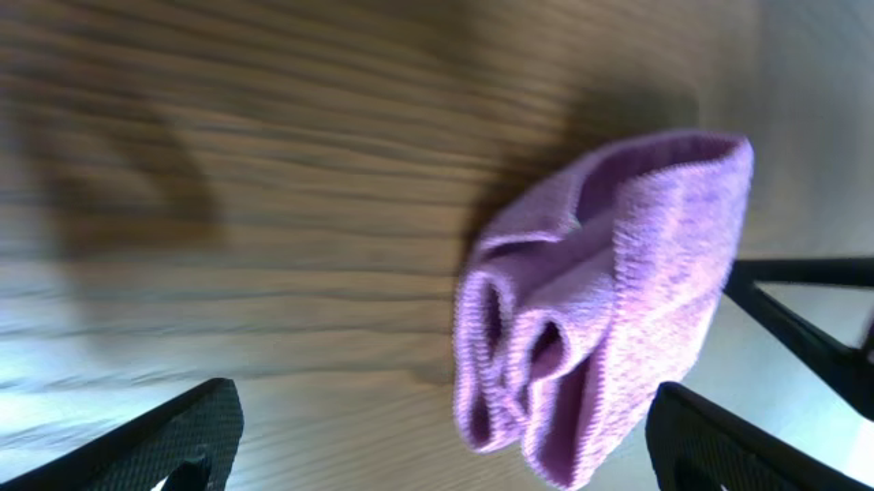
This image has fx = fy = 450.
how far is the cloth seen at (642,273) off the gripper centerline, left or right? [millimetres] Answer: 69 millimeters right
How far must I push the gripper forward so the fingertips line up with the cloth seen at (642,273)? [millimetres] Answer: 60 millimeters
